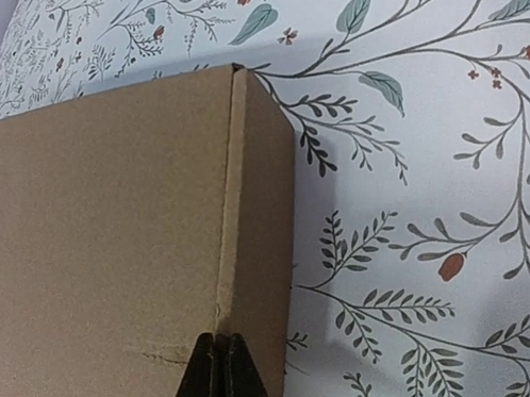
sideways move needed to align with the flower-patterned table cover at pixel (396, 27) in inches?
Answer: Approximately 3.2 in right.
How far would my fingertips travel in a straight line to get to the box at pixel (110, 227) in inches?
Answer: It measures 2.4 in.
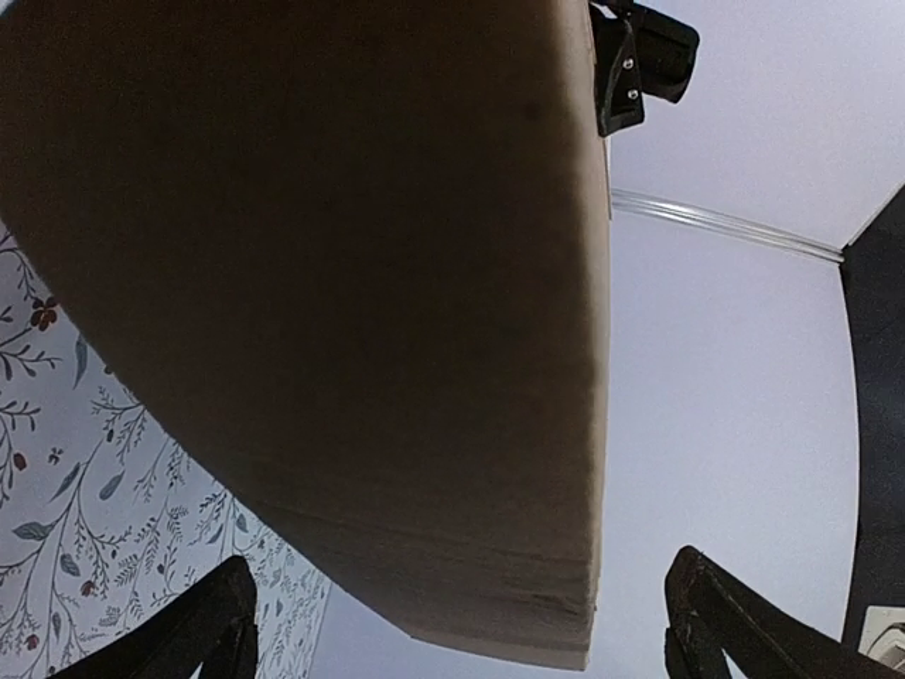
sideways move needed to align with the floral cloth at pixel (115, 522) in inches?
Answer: Approximately 8.8 in left.
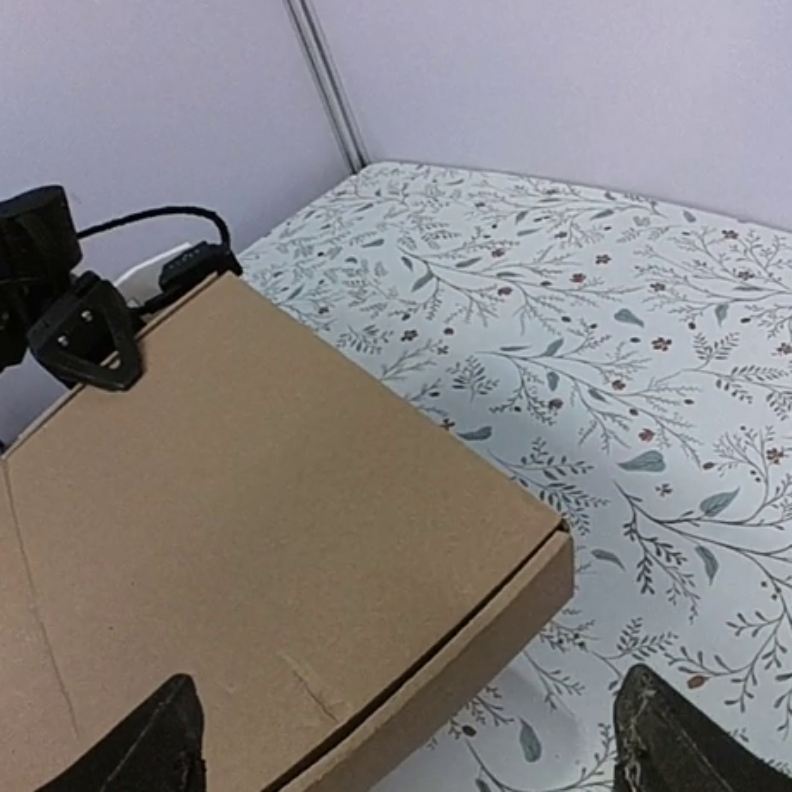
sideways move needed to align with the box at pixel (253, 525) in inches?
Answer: Approximately 2.2 in left.
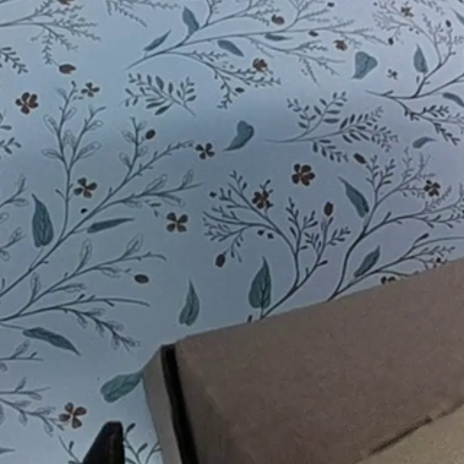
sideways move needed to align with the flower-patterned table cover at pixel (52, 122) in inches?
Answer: Approximately 3.3 in left.
